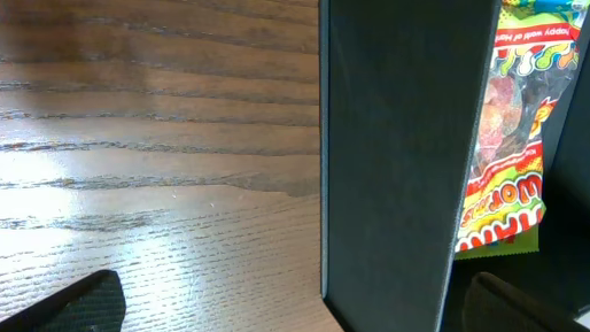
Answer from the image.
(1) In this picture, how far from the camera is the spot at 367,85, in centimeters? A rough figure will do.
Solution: roughly 14 centimeters
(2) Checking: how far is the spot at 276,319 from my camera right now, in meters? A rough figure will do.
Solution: roughly 0.22 meters
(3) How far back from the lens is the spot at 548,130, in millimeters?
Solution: roughly 236 millimeters
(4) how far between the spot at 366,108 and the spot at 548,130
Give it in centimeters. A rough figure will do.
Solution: roughly 16 centimeters
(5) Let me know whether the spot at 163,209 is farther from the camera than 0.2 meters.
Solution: no
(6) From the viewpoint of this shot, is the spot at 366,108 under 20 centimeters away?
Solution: yes
